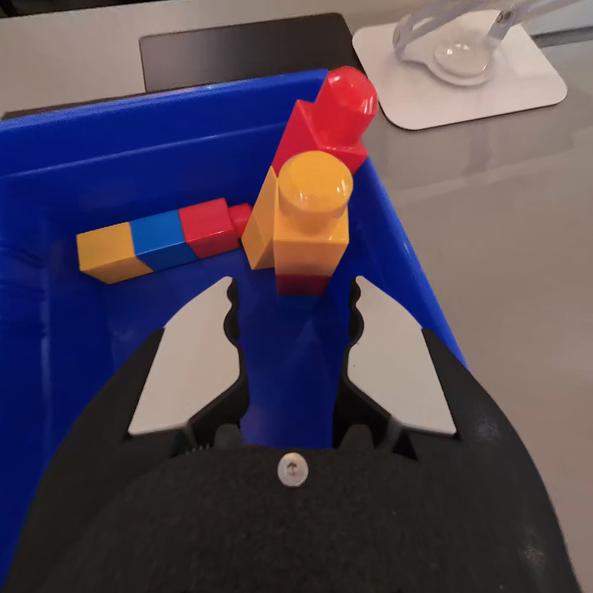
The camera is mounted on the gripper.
Say the depth of the red block at (336, 112). Measure in mm. Return JSON.
Answer:
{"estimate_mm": 107}
What's the z-distance of the point at (354, 240) from the camera in mm? Return JSON.
Answer:
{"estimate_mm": 156}
How much distance lies between the point at (517, 287) and the dark mat at (244, 54), point to point in mm? Return JSON.
Answer:
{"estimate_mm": 391}
Checking: how far is the dark mat at (244, 54) from my camera right now in mm? Return JSON.
Answer:
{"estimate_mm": 298}
In this image, which is closer: the blue bin at (160, 154) or the point at (178, 399)? Return JSON.
Answer:
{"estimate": "point at (178, 399)"}
